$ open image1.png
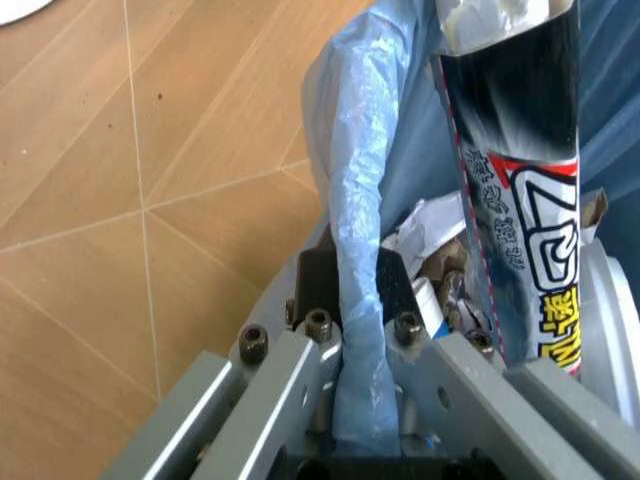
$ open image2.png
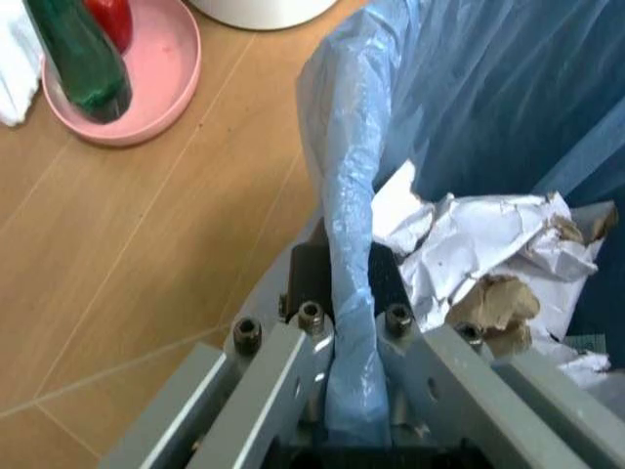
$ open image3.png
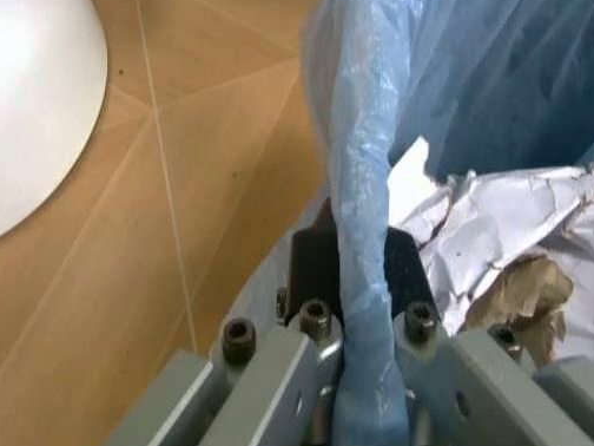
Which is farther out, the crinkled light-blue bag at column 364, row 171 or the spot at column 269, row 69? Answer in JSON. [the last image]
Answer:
{"result": "spot at column 269, row 69"}
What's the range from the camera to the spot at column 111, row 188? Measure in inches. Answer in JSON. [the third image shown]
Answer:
{"result_in": 18.0}
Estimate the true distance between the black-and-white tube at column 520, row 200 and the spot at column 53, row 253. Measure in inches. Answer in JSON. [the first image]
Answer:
{"result_in": 20.7}
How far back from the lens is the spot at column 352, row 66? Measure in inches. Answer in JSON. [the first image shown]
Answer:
{"result_in": 4.4}
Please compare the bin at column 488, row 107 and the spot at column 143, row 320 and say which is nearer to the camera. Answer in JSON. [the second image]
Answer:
{"result": "bin at column 488, row 107"}
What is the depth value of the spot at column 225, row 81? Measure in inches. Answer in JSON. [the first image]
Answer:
{"result_in": 21.4}
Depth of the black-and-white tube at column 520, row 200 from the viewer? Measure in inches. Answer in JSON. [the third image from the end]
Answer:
{"result_in": 4.3}
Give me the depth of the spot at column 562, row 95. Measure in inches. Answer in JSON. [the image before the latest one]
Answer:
{"result_in": 7.1}
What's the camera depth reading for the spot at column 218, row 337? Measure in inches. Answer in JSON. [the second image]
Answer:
{"result_in": 14.7}
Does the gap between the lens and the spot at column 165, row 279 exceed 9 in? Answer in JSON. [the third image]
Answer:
{"result": true}
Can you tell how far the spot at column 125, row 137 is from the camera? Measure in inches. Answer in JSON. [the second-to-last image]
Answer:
{"result_in": 15.9}
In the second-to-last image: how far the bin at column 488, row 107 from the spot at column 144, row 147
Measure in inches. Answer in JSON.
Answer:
{"result_in": 16.1}
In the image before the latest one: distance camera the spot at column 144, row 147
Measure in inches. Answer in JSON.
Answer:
{"result_in": 16.7}
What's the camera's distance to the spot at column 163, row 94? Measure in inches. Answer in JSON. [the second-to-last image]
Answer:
{"result_in": 17.4}
